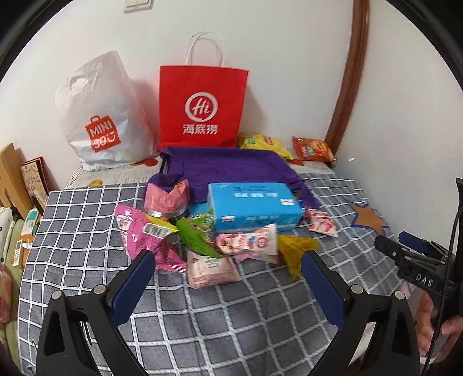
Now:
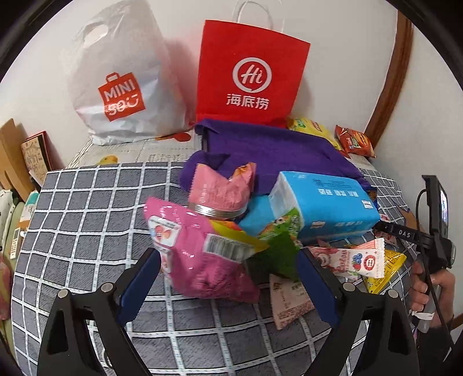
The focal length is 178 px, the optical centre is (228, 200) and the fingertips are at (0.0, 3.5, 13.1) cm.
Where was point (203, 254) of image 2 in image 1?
[142, 233]
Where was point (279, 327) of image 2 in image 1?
[194, 287]
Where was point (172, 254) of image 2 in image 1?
[127, 234]
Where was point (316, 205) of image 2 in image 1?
[229, 205]
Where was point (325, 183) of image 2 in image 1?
[245, 189]
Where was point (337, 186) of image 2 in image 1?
[256, 190]
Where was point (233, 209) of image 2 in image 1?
[171, 211]
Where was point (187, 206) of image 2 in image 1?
[143, 210]
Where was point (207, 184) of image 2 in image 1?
[153, 196]
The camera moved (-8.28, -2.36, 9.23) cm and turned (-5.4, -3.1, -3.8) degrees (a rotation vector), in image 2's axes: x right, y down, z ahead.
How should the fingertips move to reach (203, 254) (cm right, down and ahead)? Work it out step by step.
In image 1: (142, 233)
Lens distortion: too large to triangulate
Estimated depth ≈ 12.5 cm
Right of the camera = (x − centre x) × depth ÷ focal length = (203 − 228) × 12.5 ÷ 178 = -1.8 cm
Down from the camera = (y − centre y) × depth ÷ focal length = (254 − 200) × 12.5 ÷ 178 = 3.8 cm
From the fingertips = (right, down, depth) − fingertips = (-1.8, 3.8, 12.5) − (0.0, 3.5, 13.1) = (-1.8, 0.3, -0.6) cm
Between the fingers? yes
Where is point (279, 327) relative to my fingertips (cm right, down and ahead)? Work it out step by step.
In image 1: (194, 287)
Lens distortion: too large to triangulate
Estimated depth ≈ 12.2 cm
Right of the camera ≈ 4.5 cm
Down from the camera ≈ 11.1 cm
From the fingertips = (right, down, depth) − fingertips = (4.5, 11.1, 12.2) − (0.0, 3.5, 13.1) = (4.5, 7.6, -0.9) cm
Between the fingers? no
